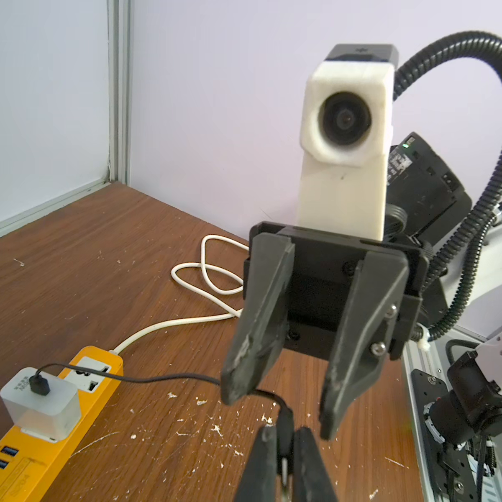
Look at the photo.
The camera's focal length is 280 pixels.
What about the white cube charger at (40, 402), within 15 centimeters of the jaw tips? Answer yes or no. no
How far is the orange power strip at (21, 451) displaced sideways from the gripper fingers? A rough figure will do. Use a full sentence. Measured left/right from the fingertips, the orange power strip at (21, 451) sits 23 centimeters left.
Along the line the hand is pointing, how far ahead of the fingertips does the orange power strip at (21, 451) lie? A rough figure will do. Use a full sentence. Looking down the gripper's axis, the fingertips are behind the orange power strip at (21, 451) by 9 centimeters.
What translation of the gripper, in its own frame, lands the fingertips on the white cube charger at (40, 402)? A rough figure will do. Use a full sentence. Using the gripper's own axes, the move from the fingertips to the white cube charger at (40, 402) is 20 centimeters left, 11 centimeters down and 10 centimeters forward.
